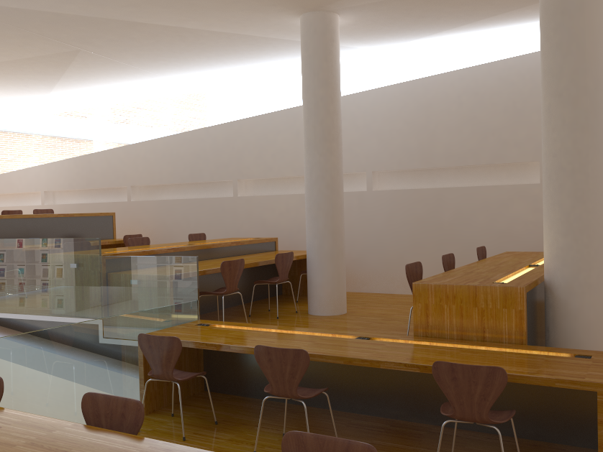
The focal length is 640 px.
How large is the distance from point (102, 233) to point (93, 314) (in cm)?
392

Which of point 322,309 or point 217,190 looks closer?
point 322,309

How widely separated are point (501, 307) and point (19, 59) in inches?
304

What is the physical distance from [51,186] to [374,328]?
7.90 meters

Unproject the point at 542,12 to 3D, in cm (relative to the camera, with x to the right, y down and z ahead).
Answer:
(170, -151, 456)

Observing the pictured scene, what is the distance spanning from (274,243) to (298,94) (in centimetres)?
225

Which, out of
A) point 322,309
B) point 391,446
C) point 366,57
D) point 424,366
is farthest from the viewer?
point 366,57

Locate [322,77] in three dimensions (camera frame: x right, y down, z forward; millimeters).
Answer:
(225, -1581, 6820)

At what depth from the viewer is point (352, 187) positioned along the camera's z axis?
8.98 metres

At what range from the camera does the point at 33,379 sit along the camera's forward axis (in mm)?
4143

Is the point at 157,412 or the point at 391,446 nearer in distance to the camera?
the point at 391,446

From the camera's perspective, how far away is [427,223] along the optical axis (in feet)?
27.1

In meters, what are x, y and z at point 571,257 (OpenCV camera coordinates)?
(1.85, 0.22, 4.43)

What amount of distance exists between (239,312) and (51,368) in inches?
123

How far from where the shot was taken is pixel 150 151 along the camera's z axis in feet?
34.4

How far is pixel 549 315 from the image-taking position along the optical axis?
459 centimetres

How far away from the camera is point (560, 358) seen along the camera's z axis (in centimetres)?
378

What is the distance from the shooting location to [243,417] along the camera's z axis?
469cm

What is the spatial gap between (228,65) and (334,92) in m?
2.86

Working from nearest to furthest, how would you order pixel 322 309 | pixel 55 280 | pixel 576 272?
pixel 576 272 → pixel 55 280 → pixel 322 309

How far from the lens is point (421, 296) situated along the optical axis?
4.52m

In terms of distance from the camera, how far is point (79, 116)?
11.4 meters

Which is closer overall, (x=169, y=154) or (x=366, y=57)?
(x=366, y=57)
